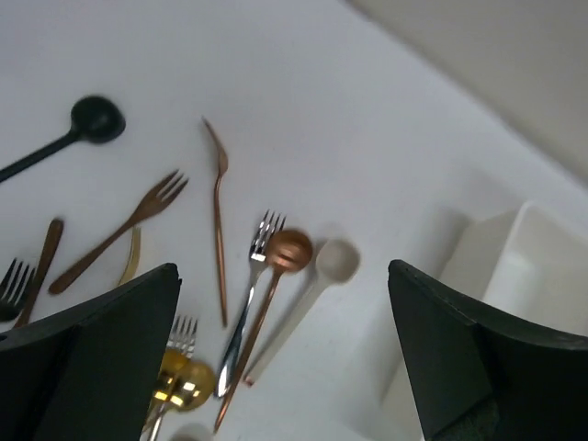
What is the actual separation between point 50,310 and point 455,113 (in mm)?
515

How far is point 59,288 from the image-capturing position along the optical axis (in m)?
0.333

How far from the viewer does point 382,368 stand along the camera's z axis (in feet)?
1.320

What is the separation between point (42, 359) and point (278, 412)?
34.4cm

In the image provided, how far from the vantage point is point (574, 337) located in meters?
0.070

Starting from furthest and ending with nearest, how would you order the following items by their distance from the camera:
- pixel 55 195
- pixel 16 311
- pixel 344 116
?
1. pixel 344 116
2. pixel 55 195
3. pixel 16 311

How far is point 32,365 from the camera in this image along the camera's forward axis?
0.220 ft

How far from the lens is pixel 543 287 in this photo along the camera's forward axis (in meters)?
0.448

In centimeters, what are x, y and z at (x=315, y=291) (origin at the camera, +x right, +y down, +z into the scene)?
(2.1, 7.5, 39.6)

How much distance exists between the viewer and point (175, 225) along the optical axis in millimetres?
370

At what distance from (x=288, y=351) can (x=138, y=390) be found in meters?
0.286

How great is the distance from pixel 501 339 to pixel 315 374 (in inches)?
13.54

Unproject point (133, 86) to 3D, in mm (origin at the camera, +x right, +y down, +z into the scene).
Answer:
(-171, -144, 379)

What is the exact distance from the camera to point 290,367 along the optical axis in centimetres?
37.8

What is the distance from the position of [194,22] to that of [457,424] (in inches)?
17.66

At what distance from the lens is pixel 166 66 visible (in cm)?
39.1

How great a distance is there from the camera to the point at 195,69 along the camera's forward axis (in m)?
0.399

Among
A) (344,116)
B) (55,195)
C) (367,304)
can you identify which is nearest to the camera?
(55,195)

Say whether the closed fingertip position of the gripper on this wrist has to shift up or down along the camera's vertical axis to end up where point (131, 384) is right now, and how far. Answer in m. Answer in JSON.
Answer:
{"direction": "down", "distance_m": 0.028}

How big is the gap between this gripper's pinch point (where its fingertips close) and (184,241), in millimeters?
246

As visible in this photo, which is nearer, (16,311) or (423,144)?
(16,311)

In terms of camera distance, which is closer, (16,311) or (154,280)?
(154,280)

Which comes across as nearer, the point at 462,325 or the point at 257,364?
the point at 462,325

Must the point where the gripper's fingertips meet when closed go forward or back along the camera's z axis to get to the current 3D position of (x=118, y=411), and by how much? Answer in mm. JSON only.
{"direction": "back", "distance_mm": 51}

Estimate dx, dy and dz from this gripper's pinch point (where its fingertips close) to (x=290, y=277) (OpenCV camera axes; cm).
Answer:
(0.0, 3.9, 24.3)

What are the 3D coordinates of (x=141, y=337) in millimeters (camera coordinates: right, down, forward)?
(-48, 35, 112)

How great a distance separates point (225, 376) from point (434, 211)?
30.6cm
